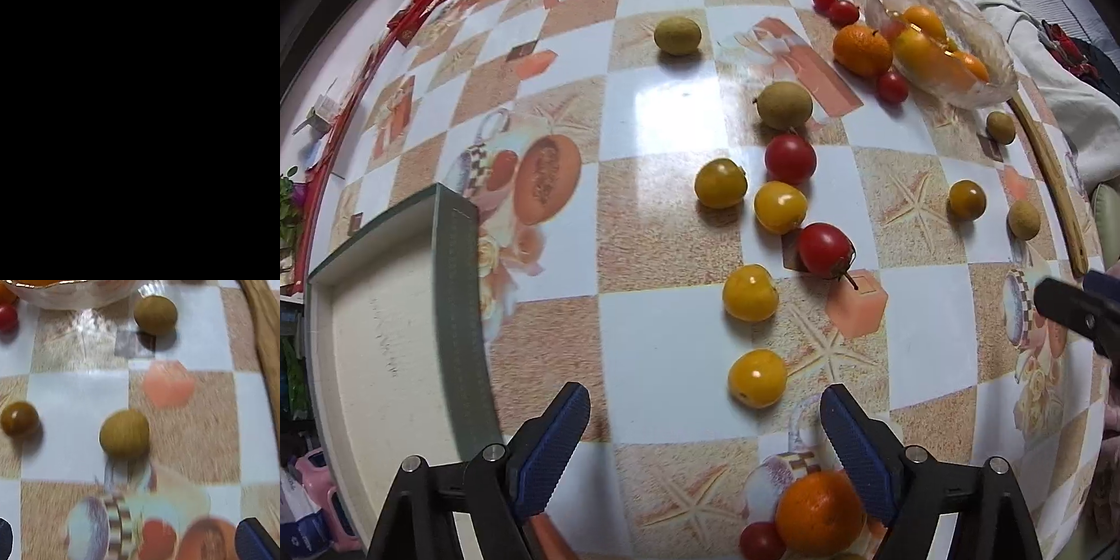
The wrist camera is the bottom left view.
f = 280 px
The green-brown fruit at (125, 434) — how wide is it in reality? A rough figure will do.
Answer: Just about 1 in.
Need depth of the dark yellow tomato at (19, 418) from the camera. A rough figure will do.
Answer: The dark yellow tomato at (19, 418) sits about 6 in away.
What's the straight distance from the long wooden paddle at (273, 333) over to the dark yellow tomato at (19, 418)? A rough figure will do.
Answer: I'd say 6 in.
